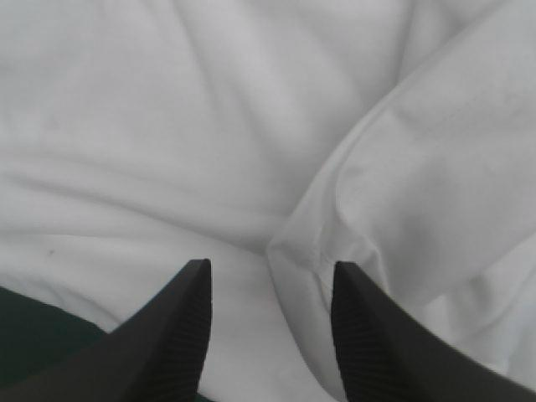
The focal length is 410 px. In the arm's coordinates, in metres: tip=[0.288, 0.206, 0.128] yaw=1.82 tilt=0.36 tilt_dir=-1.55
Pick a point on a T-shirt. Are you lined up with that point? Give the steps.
T-shirt: at (210, 126)
Where the gripper would land: (304, 241)
Error right in the image ≈ -0.037 m
Error up in the image ≈ 0.041 m
Image right, in the arm's axes = (cos(yaw), sin(yaw)) = (cos(1.82), sin(1.82)) = (-0.247, 0.969)
Image up, in the arm's axes = (-sin(yaw), cos(yaw)) = (-0.969, -0.247)
Move = error right × image right + error up × image up = -0.037 × (-0.247, 0.969) + 0.041 × (-0.969, -0.247) = (-0.031, -0.046) m
New position = tip + move = (0.288, 0.206) + (-0.031, -0.046) = (0.257, 0.160) m
Length of the move = √((-0.031)² + (-0.046)²) = 0.055 m
Lined up (within 0.02 m)? 0.055 ≥ 0.02, so no
